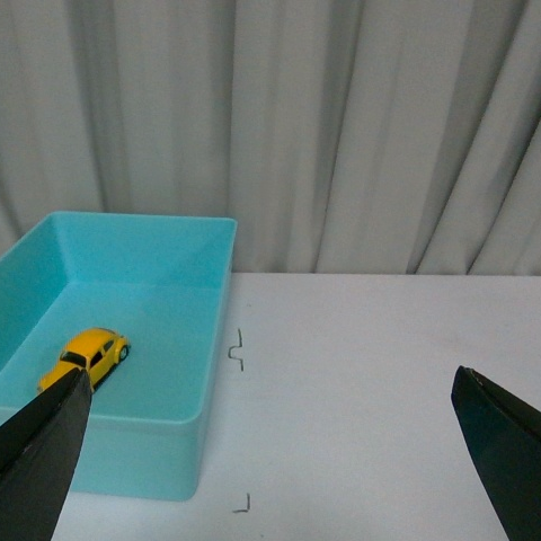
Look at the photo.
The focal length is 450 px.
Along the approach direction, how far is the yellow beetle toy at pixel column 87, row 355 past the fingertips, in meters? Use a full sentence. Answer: Looking down the gripper's axis, the fingertips are behind the yellow beetle toy at pixel column 87, row 355 by 0.239 meters.
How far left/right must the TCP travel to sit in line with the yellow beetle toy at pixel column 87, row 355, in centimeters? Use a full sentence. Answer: For the fingers to line up with the yellow beetle toy at pixel column 87, row 355, the hand should shift 13.2 centimeters to the left.
